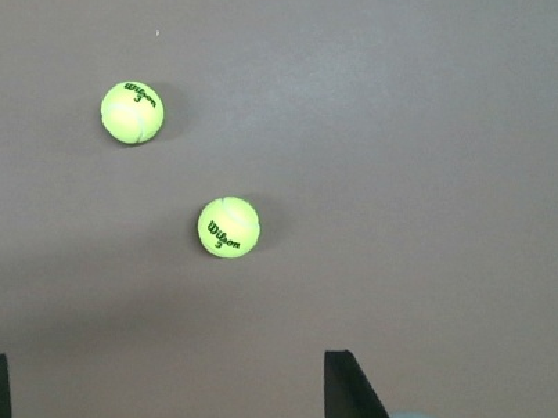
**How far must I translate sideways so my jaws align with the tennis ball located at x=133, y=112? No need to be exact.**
left 6 centimetres

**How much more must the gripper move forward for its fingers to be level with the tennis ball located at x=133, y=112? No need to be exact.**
42 centimetres

